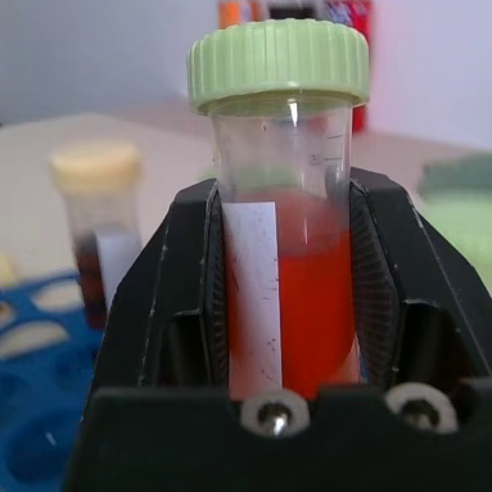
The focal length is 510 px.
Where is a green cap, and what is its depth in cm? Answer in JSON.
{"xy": [289, 54], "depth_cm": 7.5}
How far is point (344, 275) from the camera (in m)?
0.085
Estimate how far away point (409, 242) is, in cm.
7.3
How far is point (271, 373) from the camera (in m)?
0.084
